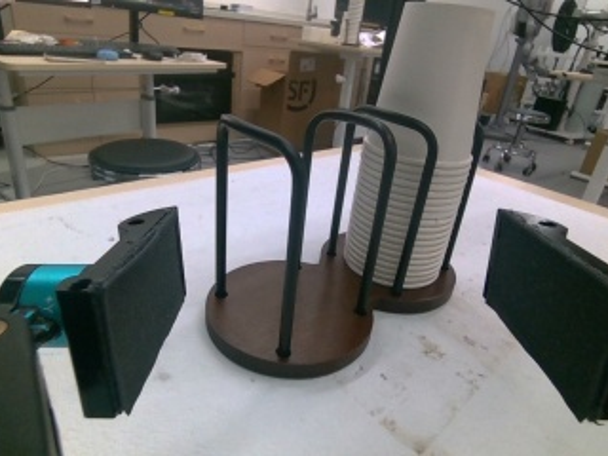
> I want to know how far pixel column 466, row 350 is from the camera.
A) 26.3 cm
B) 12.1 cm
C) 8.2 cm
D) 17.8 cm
A
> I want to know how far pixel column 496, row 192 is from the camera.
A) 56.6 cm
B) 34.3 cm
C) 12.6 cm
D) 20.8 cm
A
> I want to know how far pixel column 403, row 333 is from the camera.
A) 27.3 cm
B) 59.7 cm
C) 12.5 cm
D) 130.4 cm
A
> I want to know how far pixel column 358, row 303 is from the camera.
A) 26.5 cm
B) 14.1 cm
A
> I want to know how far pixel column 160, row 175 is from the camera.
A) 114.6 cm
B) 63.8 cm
A
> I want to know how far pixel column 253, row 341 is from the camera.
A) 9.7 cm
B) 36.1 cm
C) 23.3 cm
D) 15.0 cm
C
